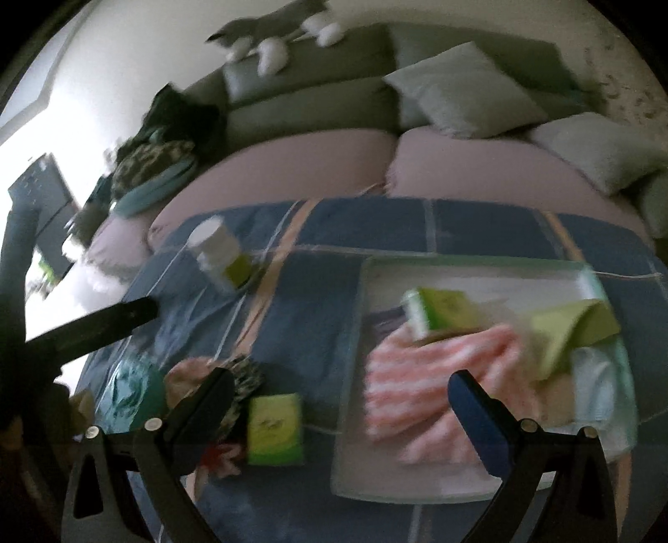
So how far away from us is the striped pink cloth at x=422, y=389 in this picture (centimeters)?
16.9 cm
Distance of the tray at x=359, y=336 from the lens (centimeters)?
24.0 cm
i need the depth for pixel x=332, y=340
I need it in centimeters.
25.4 cm
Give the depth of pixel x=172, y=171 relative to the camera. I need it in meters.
0.756 m
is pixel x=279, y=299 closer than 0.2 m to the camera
no
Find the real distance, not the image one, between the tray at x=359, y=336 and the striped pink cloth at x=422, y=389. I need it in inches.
3.4 in
